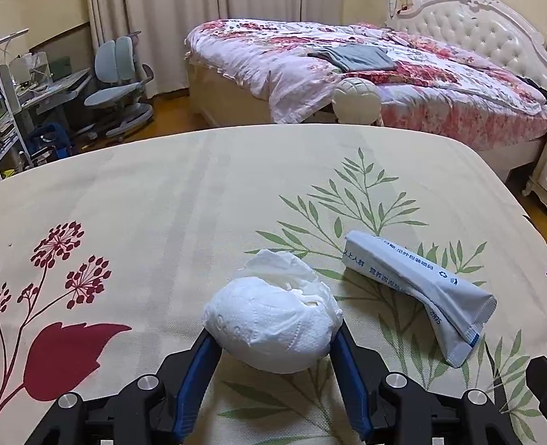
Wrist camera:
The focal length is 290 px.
From the camera, how far is the point at x=437, y=195? Answer: About 218 mm.
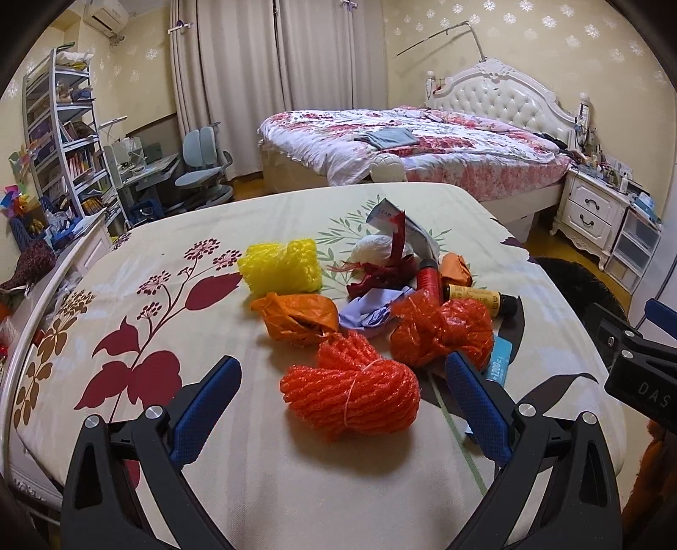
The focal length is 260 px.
From the camera, how far is the point at x=416, y=141? Answer: About 727 mm.
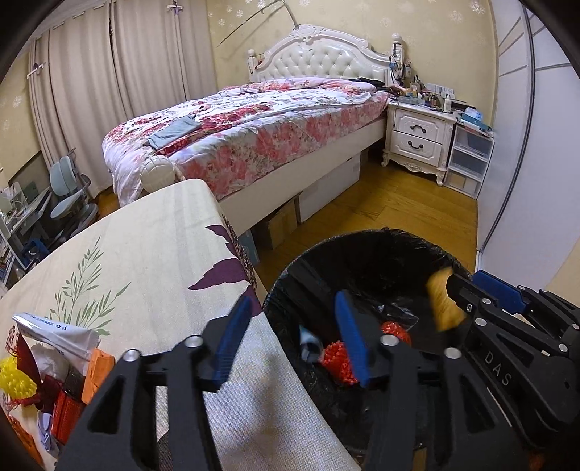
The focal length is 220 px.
From the camera, how far is the point at x=405, y=142? Answer: About 1391 mm.
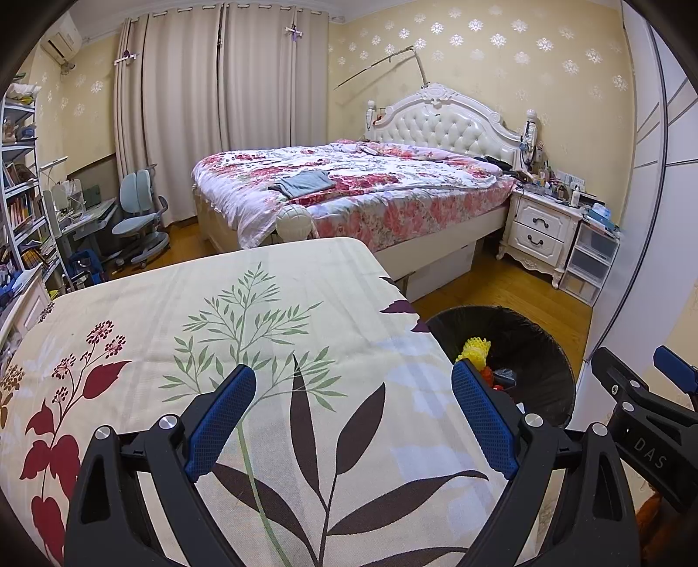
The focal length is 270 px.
From the camera, how far is the point at x=528, y=225? Answer: About 1488 mm.
